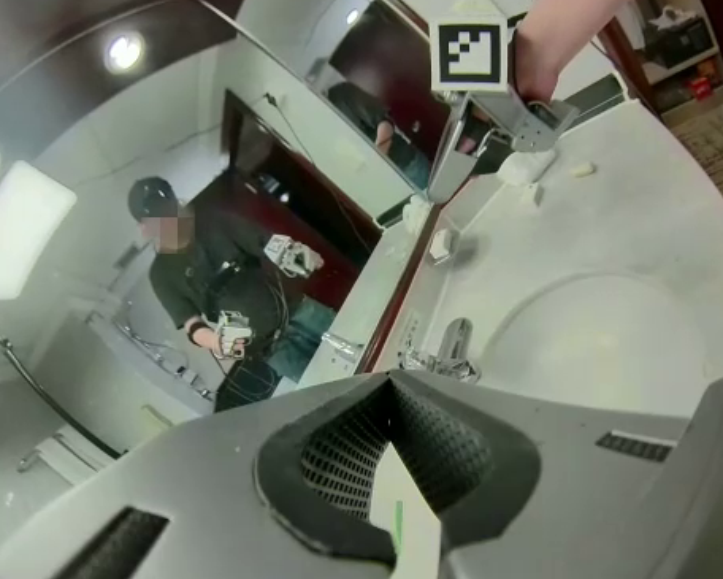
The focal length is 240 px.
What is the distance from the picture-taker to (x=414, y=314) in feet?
1.770

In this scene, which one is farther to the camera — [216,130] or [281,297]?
[216,130]

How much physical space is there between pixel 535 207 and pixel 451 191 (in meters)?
0.414

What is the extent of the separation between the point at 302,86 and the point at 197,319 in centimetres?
102.1

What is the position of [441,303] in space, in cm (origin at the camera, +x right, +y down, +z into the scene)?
(19.7, 3.9, 57.6)

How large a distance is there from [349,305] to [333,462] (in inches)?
39.40

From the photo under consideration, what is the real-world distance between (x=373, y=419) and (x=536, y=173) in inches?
27.39

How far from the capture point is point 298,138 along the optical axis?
3.286ft

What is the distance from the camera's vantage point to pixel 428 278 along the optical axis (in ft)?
1.892

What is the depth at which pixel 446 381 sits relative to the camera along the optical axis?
97 millimetres

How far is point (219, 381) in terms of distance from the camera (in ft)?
6.442

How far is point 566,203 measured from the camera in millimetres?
390

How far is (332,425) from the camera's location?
0.076 meters

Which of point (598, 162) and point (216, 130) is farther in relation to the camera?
point (216, 130)

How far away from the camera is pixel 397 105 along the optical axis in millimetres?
1481

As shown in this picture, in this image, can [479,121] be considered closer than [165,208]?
Yes

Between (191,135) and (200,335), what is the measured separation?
1.326m

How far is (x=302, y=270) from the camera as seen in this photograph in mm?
754

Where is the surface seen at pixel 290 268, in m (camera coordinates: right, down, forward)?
(-0.223, -0.062, 0.746)

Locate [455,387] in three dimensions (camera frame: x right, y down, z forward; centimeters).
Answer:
(3.7, 4.0, 9.0)

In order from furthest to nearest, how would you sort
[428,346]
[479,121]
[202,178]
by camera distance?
[202,178] > [428,346] > [479,121]

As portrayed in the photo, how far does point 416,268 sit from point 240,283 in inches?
30.35

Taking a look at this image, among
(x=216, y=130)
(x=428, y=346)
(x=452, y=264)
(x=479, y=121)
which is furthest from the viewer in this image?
(x=216, y=130)
